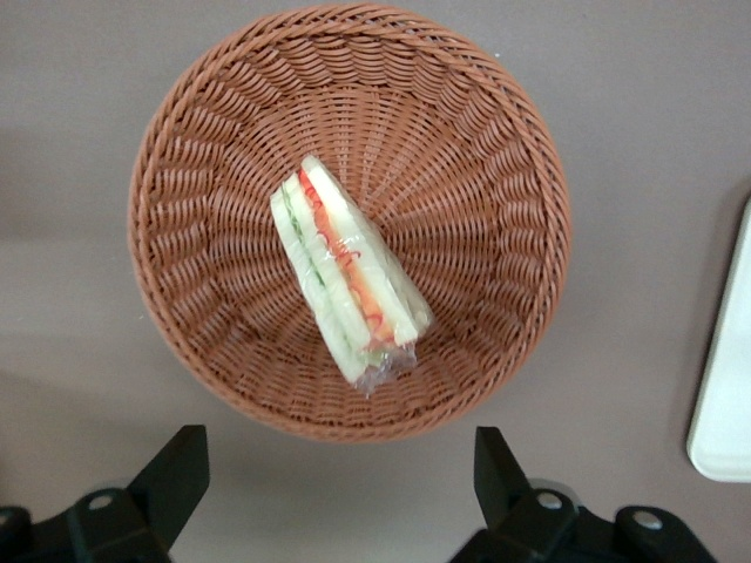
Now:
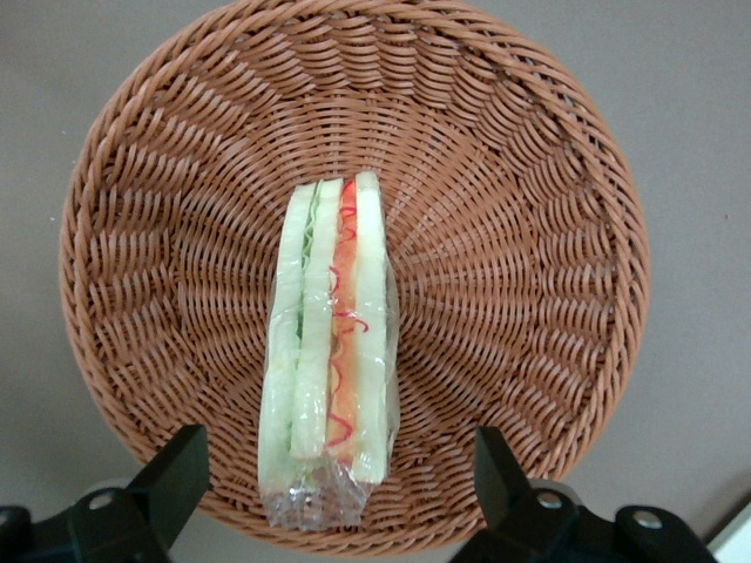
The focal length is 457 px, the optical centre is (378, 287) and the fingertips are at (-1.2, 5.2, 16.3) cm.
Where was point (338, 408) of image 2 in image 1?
[367, 310]
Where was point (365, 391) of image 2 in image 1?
[376, 290]
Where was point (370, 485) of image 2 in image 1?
[411, 342]
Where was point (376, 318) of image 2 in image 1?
[361, 244]
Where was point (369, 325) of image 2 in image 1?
[360, 251]
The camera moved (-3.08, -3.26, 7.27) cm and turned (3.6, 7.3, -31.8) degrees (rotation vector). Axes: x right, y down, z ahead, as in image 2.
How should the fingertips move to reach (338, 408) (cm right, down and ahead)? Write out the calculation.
Same point in image 1: (367, 310)
Lens distortion: small
Without the rotation = (367, 310) rotated by (-3.6, -7.3, 31.8) degrees = (292, 313)
Disparity in y = 313 - 408 = -95 px
Pixels from centre = 313 - 287 = 26 px
Depth = (focal length × move down - pixels from centre × move ahead) / disparity = (457 × (-3.26) - 26 × 7.27) / (-95) = (-1489.82 - 189.02) / (-95) = -1678.84 / (-95) = 17.7 cm
Right of the camera = (x - centre x) × depth / focal length = (338 - 378) × 17.7 / 457 = -1.5 cm
Down from the camera = (y - centre y) × depth / focal length = (408 - 287) × 17.7 / 457 = 4.7 cm
Offset = (right, down, depth) - fingertips = (-1.5, 4.7, 17.7) - (-1.2, 5.2, 16.3) = (-0.3, -0.5, 1.4) cm
Between the fingers? maybe
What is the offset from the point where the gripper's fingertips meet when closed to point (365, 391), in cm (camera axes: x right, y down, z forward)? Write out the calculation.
Same point in image 1: (376, 290)
Lens distortion: small
Without the rotation = (376, 290) rotated by (-3.6, -7.3, 31.8) degrees = (311, 300)
Disparity in y = 300 - 391 = -91 px
Pixels from centre = 300 - 287 = 13 px
Depth = (focal length × move down - pixels from centre × move ahead) / disparity = (457 × (-3.26) - 13 × 7.27) / (-91) = (-1489.82 - 94.51) / (-91) = -1584.33 / (-91) = 17.4 cm
Right of the camera = (x - centre x) × depth / focal length = (365 - 378) × 17.4 / 457 = -0.5 cm
Down from the camera = (y - centre y) × depth / focal length = (391 - 287) × 17.4 / 457 = 4.0 cm
Offset = (right, down, depth) - fingertips = (-0.5, 4.0, 17.4) - (-1.2, 5.2, 16.3) = (0.7, -1.2, 1.1) cm
Between the fingers? maybe
